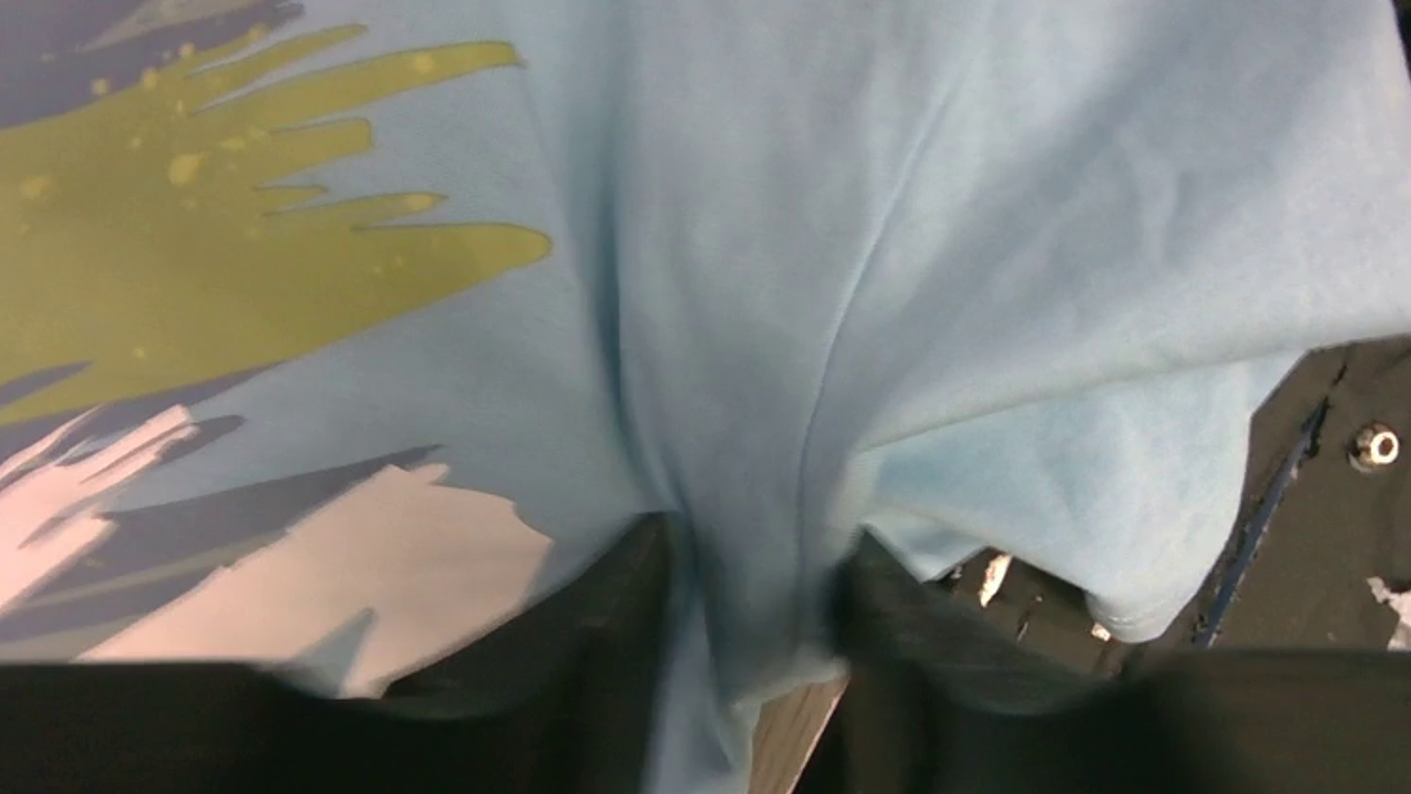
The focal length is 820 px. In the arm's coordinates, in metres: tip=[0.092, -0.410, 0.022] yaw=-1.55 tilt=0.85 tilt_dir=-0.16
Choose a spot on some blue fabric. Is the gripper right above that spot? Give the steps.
Blue fabric: pixel (1023, 209)
Where the gripper would land: (747, 537)
Error right in the picture ~ 0.037 m
Error up in the picture ~ 0.054 m
Picture right, in the arm's axes = (cos(yaw), sin(yaw)) = (cos(-1.55), sin(-1.55)) = (0.021, -1.000)
Picture up, in the arm's axes = (-sin(yaw), cos(yaw)) = (1.000, 0.021)
Move = error right * picture right + error up * picture up = 0.037 * (0.021, -1.000) + 0.054 * (1.000, 0.021) = (0.055, -0.036) m
Goal = tip + move = (0.092, -0.410) + (0.055, -0.036) = (0.147, -0.446) m
Distance to move = sqrt(0.055**2 + (-0.036)**2) = 0.066 m
Lined up (within 0.02 m)? 0.066 >= 0.02, so no
